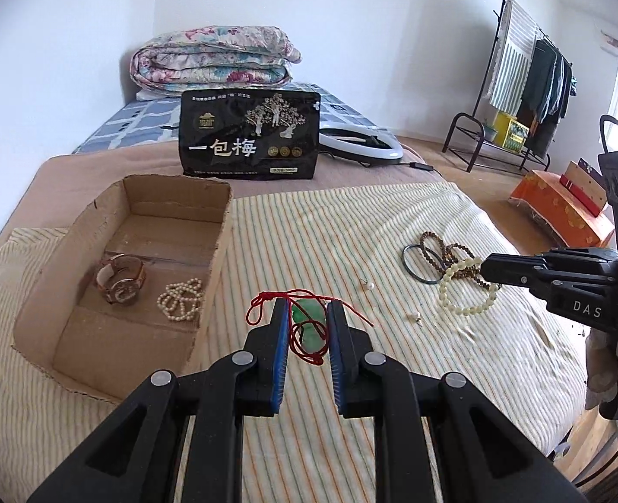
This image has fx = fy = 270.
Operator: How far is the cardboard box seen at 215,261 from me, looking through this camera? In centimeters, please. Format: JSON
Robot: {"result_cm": 22.1}
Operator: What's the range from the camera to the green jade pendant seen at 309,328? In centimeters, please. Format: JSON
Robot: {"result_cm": 12.4}
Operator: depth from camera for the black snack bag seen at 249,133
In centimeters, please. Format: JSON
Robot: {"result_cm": 39.9}
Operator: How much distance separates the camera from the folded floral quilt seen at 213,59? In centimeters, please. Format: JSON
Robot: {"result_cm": 84.2}
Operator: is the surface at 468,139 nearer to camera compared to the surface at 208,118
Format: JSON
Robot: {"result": false}
